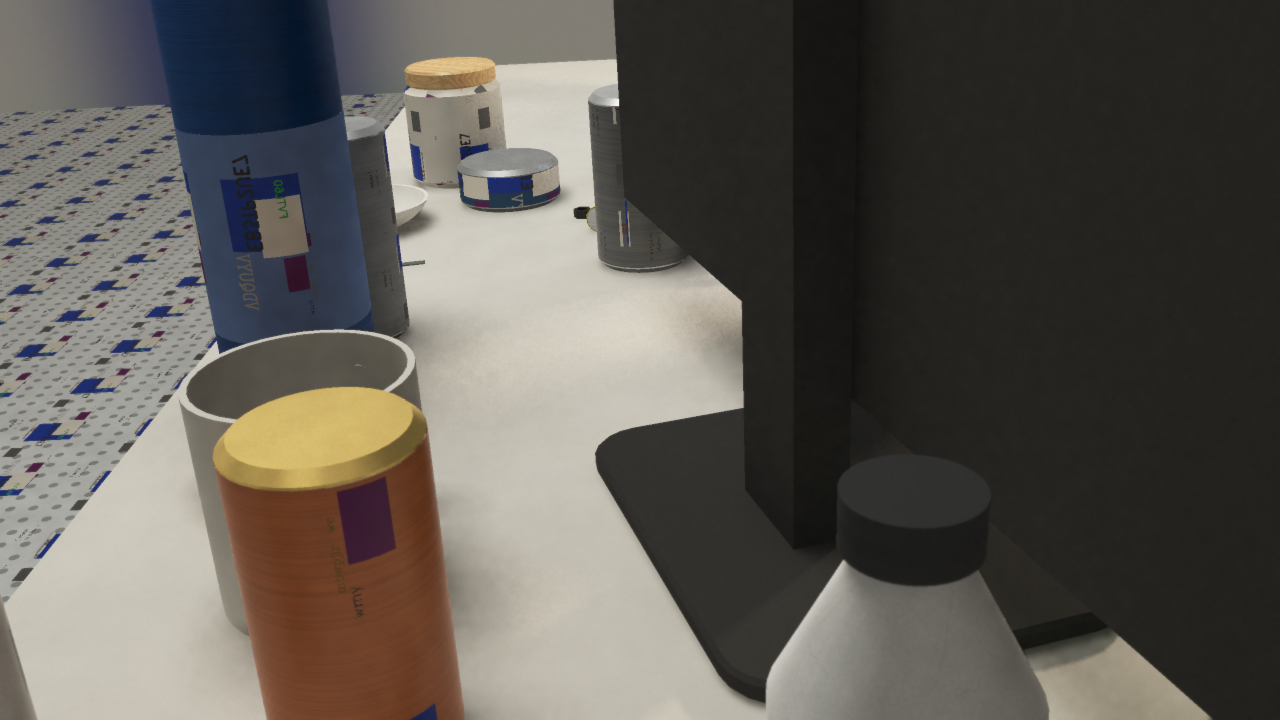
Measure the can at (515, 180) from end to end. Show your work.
True span ≈ 8.3 cm
Edge pixels: (458, 180), (559, 180)
Span in the image = 559 - 458 = 101 px
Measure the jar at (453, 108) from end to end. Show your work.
True span ≈ 9.2 cm
Edge pixels: (449, 58), (458, 163)
Span in the image = sqrt((458 - 449)^2 + (163 - 58)^2) = 105 px
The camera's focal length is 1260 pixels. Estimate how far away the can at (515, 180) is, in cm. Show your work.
Distance from the camera = focal length * true span / span in the image = 1260 * 8.3 / 101 = 103.5 cm
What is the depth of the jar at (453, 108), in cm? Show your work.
Distance from the camera = focal length * true span / span in the image = 1260 * 9.2 / 105 = 110.4 cm
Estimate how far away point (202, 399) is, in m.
0.508
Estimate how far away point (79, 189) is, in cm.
391.3
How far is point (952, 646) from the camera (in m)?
0.246
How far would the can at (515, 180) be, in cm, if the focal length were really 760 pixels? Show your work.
Distance from the camera = focal length * true span / span in the image = 760 * 8.3 / 101 = 62.5 cm
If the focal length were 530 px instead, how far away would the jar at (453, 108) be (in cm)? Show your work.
Distance from the camera = focal length * true span / span in the image = 530 * 9.2 / 105 = 46.4 cm
